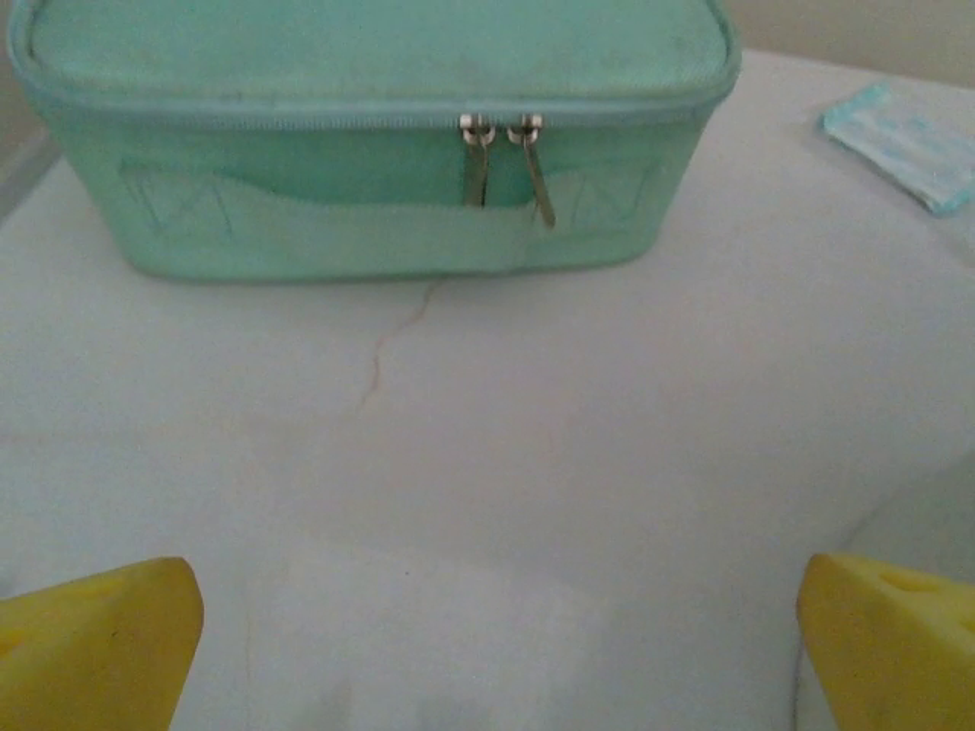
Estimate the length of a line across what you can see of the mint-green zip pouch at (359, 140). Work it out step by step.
Physical span ≈ 22.3 cm
Endpoints: (57, 140), (698, 140)
Apparent span = 698 − 57 = 641 px
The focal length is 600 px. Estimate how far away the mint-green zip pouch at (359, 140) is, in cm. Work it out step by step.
Depth = focal length × physical span / apparent span = 600 × 22.3 / 641 = 20.9 cm
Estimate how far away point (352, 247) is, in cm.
22.2
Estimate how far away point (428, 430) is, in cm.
22.3
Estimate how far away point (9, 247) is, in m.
0.257
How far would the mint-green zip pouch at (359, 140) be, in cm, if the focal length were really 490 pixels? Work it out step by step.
Depth = focal length × physical span / apparent span = 490 × 22.3 / 641 = 17.0 cm
